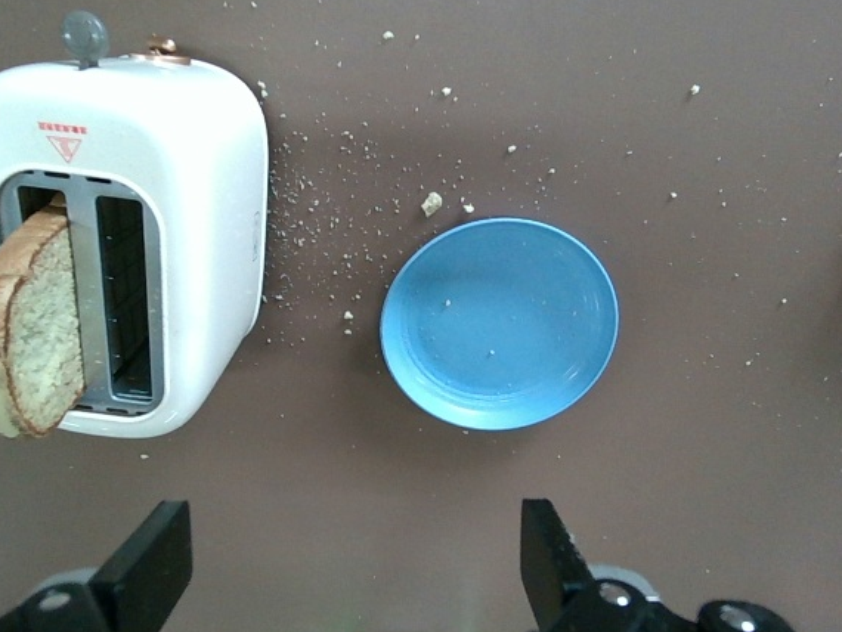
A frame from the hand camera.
- How far forward, along the gripper's axis, is the slice @ <22, 356> from the tips of the jaws? (Unit: meters) A rough figure will do. Digits only.
= 0.12
- distance from fingertips to the blue plate @ <501, 312>? (Unit: meters) A rough figure will do. Digits only.
= 0.35
- Tell the distance of the fingers tips to the toaster @ <149, 139>. (Unit: meters) A rough figure will do. Digits only.
= 0.22
